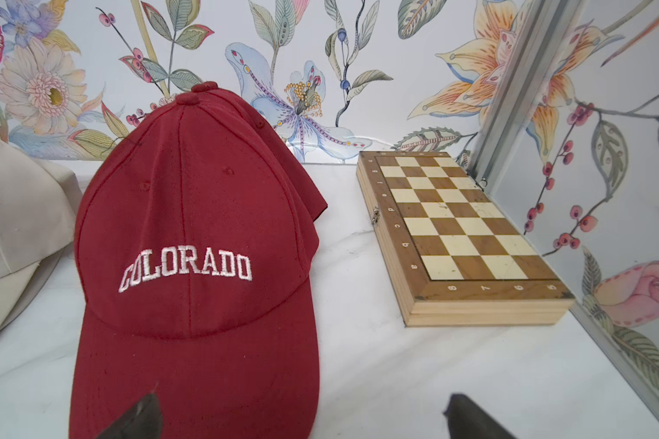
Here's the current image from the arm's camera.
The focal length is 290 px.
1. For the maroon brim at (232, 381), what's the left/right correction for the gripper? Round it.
Left by 4 cm.
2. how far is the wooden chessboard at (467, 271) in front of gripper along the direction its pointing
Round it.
About 14 cm.
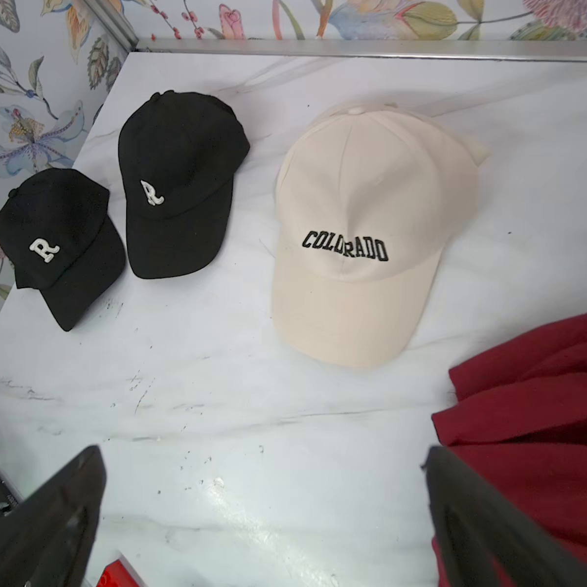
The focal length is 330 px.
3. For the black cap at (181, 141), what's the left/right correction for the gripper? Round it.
Left by 10 cm.
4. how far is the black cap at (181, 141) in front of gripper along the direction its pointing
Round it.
About 36 cm.
